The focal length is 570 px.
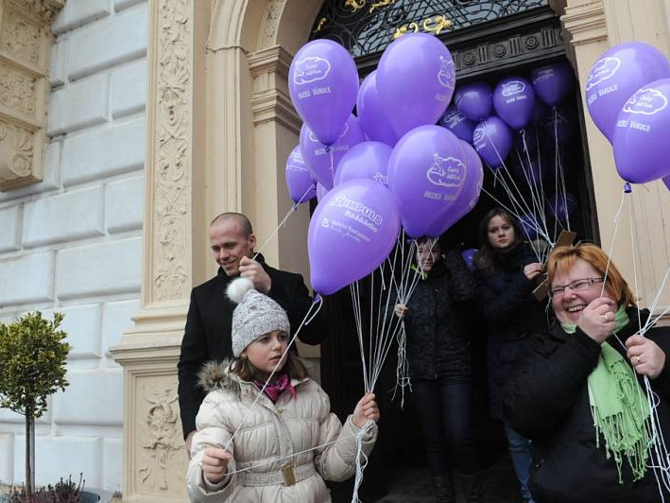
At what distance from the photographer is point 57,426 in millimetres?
5167

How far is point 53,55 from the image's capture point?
19.6 feet

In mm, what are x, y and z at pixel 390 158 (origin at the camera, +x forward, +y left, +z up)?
(2627, -257, 430)

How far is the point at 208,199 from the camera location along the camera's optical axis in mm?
4636

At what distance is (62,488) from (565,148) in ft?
15.6

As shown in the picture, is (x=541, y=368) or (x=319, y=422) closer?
(x=541, y=368)

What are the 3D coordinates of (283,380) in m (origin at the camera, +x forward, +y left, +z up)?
(2.26, 0.21, -0.51)

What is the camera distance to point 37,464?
5177 mm

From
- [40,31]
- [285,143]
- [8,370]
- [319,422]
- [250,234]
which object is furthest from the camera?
[40,31]

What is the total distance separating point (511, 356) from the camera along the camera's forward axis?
11.3 feet

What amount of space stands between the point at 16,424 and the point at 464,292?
458 centimetres

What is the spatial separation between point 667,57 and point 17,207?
589cm

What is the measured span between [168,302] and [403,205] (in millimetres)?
2516

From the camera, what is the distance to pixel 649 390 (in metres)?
1.78

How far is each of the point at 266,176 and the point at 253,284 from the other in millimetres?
2237

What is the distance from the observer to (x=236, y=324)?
89.3 inches

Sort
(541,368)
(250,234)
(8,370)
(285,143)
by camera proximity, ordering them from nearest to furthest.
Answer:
(541,368), (250,234), (8,370), (285,143)

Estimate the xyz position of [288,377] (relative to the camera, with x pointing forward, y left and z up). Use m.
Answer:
(2.30, 0.19, -0.51)

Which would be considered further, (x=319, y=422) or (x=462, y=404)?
(x=462, y=404)

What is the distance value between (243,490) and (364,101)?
6.54ft

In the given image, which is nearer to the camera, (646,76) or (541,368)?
(541,368)

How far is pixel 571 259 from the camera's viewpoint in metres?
2.02

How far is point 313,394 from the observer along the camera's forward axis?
2333 millimetres
